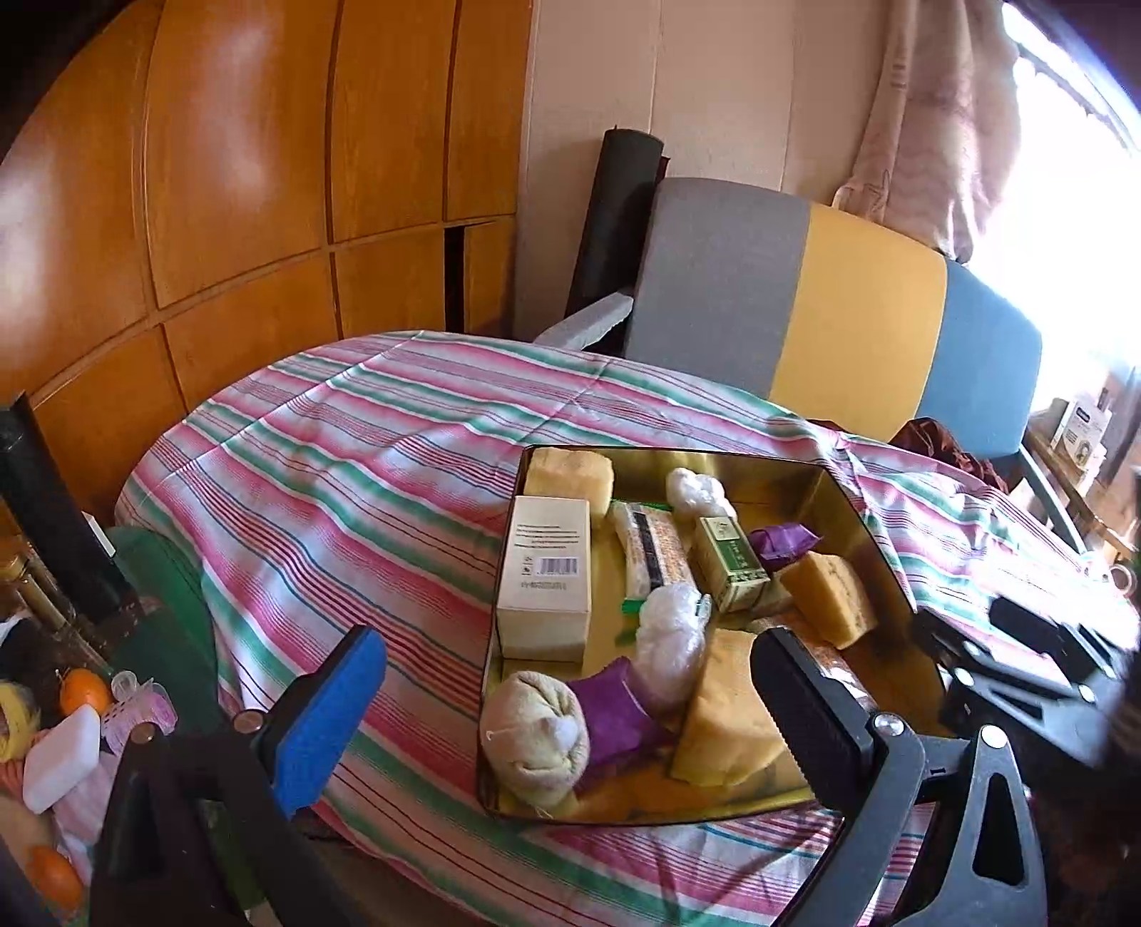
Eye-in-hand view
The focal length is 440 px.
Tell me whether the white box at [544, 580] has to head closer to the camera or farther from the camera to reach the gold tray at [770, 490].
1: closer
2: farther
Answer: 2
Estimate the width of the white box at [544, 580]: is it above 10 cm?
1: Yes
2: No
Answer: 2
In the camera view, which way is the white box at [544, 580] from the purple packet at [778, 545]: left or right?
1: right
2: left
Answer: 2
